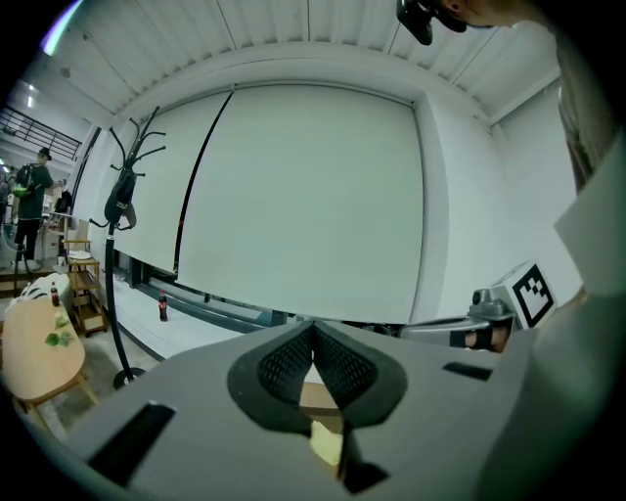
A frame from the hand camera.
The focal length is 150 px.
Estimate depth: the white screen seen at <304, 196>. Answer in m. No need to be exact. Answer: Estimated at 0.90 m.
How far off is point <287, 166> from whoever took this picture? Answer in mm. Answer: Maybe 902 mm.
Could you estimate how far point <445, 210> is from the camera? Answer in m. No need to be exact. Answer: I'd say 0.72 m.
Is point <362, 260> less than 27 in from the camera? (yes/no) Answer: no
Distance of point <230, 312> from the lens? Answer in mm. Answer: Roughly 1178 mm from the viewpoint.
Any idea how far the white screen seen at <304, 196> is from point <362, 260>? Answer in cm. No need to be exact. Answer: 54 cm or so.
